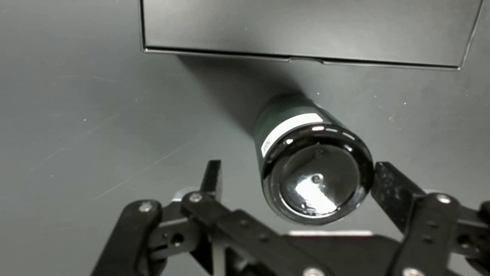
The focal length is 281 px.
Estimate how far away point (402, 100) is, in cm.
26.3
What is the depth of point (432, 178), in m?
0.294
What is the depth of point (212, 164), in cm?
14.9
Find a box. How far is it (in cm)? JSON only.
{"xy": [302, 31], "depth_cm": 16.7}
